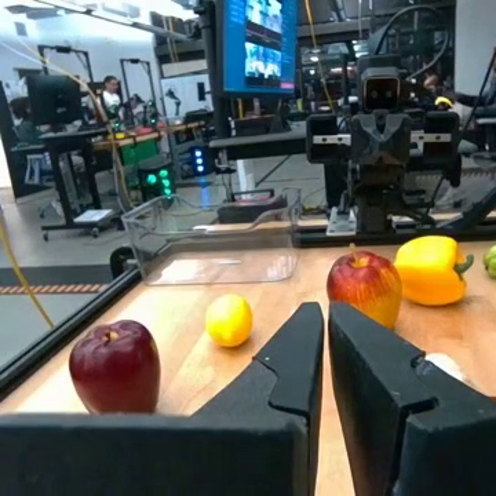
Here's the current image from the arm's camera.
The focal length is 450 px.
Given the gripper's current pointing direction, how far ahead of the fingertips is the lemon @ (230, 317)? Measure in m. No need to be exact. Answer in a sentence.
The axial distance from the jaws to the lemon @ (230, 317) is 0.32 m.
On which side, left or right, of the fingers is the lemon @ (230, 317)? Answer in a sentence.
In this image, the lemon @ (230, 317) sits on the gripper's left.
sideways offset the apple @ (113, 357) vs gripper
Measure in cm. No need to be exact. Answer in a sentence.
The lateral shift required before the jaws line up with the apple @ (113, 357) is 14 cm left.
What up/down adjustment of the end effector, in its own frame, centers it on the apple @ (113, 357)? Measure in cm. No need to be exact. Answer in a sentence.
The gripper's vertical error to the apple @ (113, 357), expressed in its own frame, is 14 cm down.
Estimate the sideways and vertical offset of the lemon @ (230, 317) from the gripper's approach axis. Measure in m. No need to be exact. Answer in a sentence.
The sideways and vertical offset from the gripper's axis to the lemon @ (230, 317) is 0.07 m left and 0.17 m down.
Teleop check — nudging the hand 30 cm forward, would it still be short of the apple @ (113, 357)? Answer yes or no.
No.
